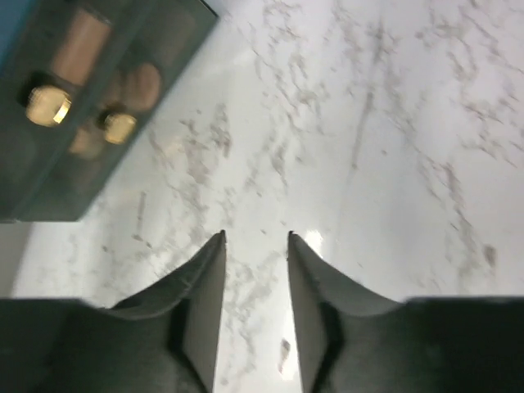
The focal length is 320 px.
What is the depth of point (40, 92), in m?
0.277
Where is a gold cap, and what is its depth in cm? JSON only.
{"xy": [50, 102], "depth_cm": 28.4}
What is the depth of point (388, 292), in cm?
26.0
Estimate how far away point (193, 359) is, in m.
0.079
